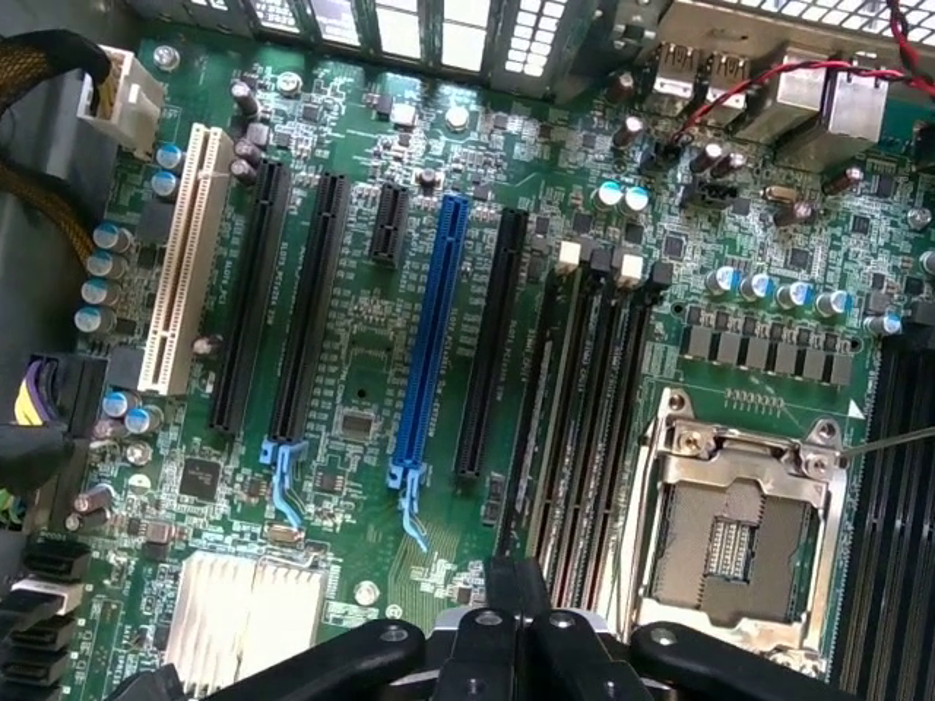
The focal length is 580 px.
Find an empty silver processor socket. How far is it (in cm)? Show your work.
Position in the image: (732, 535)
Endpoints: (627, 510), (838, 543)
Span in the image = sqrt((838 - 627)^2 + (543 - 510)^2) = 214 px
Physical span: about 7.8 cm
Distance from the camera = focal length * physical span / span in the image = 580 * 7.8 / 214 = 21.1 cm
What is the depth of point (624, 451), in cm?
19.6
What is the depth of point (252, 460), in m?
0.192
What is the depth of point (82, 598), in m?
0.188
